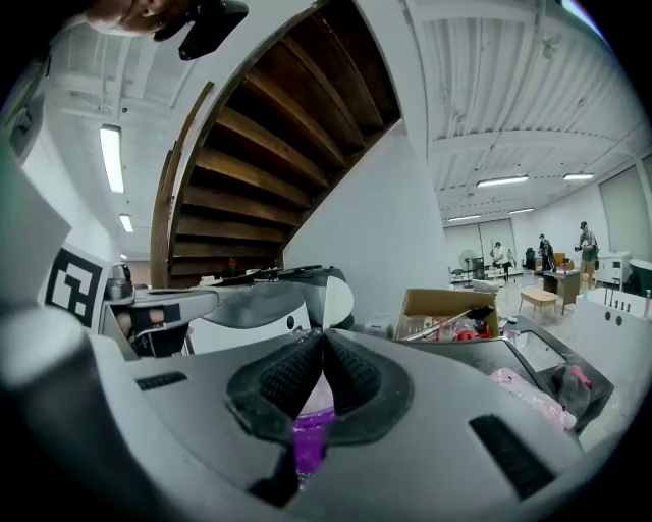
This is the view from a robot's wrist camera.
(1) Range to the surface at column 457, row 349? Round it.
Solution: The camera is 33 cm from the surface at column 457, row 349.
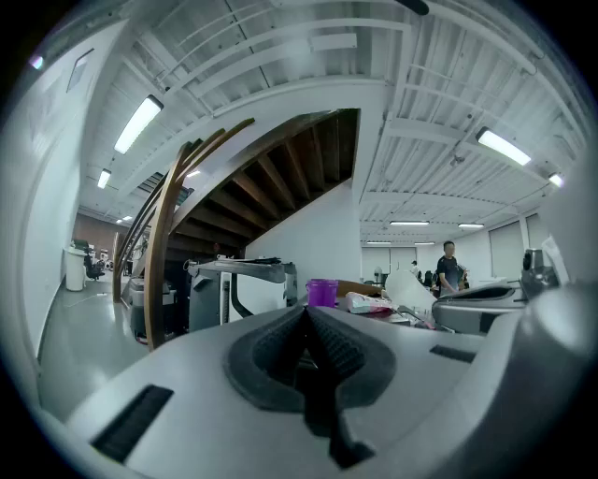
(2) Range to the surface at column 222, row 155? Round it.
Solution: The camera is 131 cm from the surface at column 222, row 155.
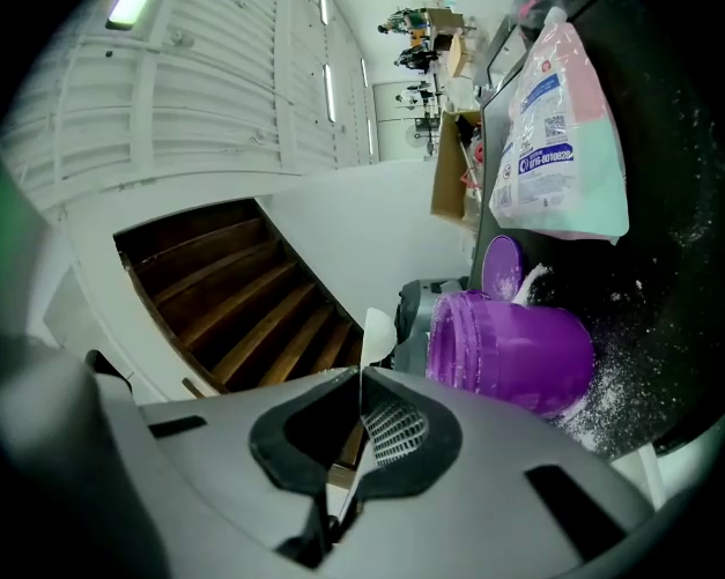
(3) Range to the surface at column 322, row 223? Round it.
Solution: The camera is 148 cm from the surface at column 322, row 223.
